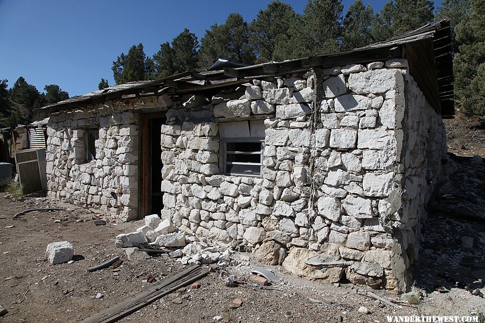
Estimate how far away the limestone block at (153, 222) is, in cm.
593.4
